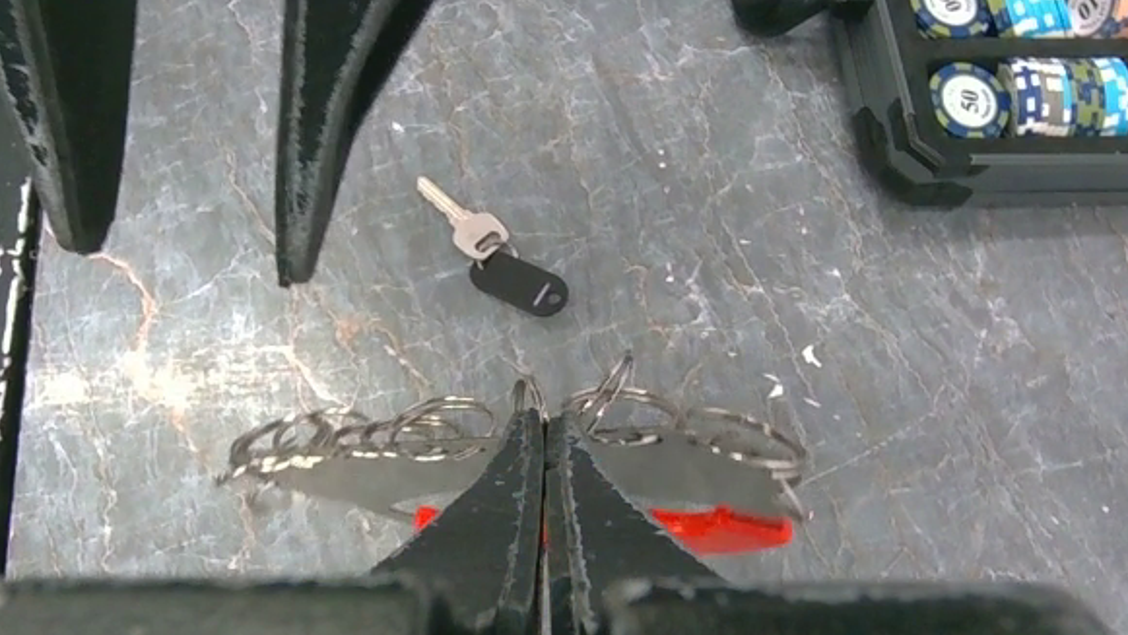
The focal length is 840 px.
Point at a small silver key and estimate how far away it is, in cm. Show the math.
Location: (476, 228)
Edge pixels: (426, 199), (498, 248)
Size in pixels = √((498 - 426)² + (248 - 199)²) = 87 px
Physical size ≈ 4.2 cm
Depth = focal length · physical size / size in pixels = 840 · 4.2 / 87 = 40.6 cm
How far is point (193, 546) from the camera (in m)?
0.34
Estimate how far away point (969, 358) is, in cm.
40.6
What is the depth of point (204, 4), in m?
0.42
